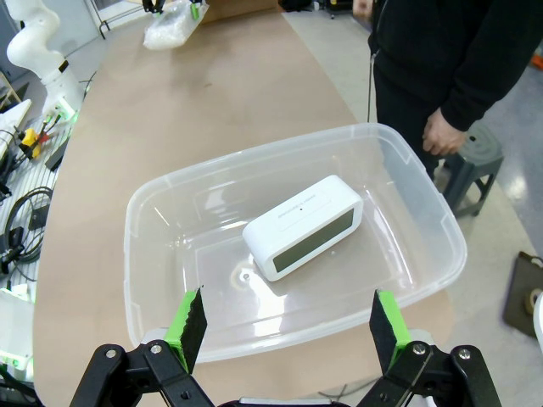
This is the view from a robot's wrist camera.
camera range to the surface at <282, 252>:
31.5 cm
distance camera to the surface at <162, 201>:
35.6 cm
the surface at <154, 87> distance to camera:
64.6 cm
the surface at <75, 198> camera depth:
49.0 cm
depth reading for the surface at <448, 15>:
38.7 cm
